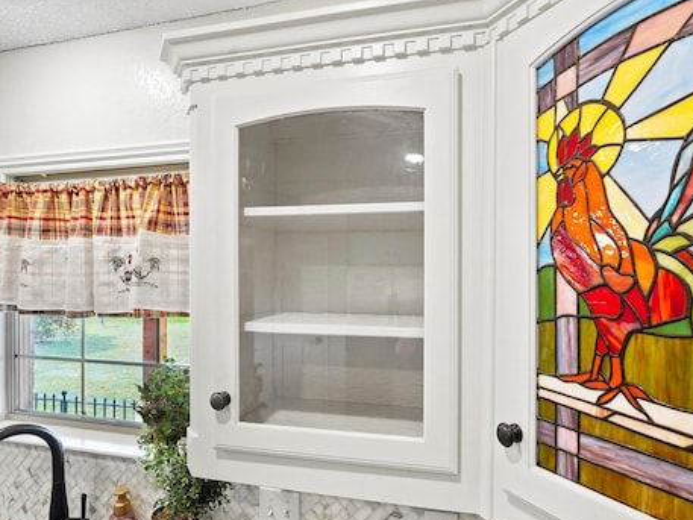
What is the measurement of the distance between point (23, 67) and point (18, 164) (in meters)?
0.33

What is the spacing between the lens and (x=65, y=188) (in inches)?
63.6

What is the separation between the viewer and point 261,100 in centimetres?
97

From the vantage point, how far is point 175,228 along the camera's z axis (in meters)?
1.46

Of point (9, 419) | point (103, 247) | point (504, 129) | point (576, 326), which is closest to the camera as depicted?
point (576, 326)

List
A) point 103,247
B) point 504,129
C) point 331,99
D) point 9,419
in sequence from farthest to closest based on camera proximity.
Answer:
point 9,419
point 103,247
point 331,99
point 504,129

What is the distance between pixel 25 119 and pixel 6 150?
0.42 ft

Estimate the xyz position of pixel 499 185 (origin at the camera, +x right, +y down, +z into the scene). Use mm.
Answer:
(255, -123, 777)

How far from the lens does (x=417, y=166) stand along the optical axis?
875 mm

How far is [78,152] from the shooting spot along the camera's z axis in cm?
157

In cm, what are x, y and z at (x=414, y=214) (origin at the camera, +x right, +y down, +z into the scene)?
(13, -8, 88)

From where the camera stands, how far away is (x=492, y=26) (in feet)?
2.66

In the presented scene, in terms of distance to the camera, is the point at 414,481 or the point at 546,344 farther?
the point at 414,481

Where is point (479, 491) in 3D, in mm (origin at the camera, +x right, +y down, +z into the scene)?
(232, 401, 801)

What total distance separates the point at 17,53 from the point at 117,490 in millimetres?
1462

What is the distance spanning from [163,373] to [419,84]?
0.99 m

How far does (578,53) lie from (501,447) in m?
0.60

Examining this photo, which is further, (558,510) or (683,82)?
(558,510)

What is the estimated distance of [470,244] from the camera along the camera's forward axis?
32.2 inches

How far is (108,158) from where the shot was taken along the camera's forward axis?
1537 millimetres

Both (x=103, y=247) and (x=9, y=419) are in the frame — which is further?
(x=9, y=419)

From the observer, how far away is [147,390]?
1.28m

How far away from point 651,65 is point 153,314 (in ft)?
4.47
